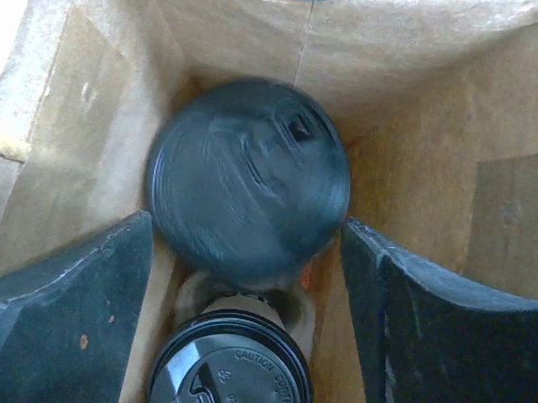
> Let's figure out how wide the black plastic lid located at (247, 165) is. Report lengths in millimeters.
I'd put it at 75 millimeters.
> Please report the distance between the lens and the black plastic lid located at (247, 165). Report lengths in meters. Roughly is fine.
It's about 0.15 meters away.
